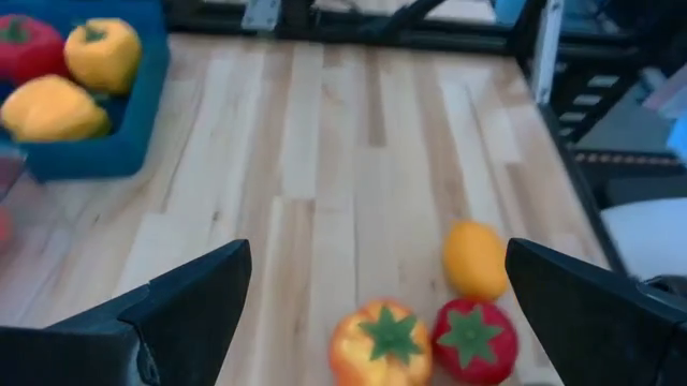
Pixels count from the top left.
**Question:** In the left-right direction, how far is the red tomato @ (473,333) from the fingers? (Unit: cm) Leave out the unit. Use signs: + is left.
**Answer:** -8.5

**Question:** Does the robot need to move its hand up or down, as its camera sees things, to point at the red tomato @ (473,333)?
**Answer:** down

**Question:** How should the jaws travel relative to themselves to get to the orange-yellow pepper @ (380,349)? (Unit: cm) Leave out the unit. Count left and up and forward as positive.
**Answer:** [-1.3, -12.9, 9.6]

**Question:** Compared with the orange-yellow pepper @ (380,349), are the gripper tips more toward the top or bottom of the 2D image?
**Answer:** top

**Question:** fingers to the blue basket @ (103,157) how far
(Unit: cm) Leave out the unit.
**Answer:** 35.1

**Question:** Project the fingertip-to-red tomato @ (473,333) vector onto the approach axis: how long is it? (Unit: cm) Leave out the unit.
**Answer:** 11.2

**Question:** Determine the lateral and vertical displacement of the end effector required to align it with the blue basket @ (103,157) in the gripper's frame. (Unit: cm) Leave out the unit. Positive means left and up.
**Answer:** [25.5, -2.5]

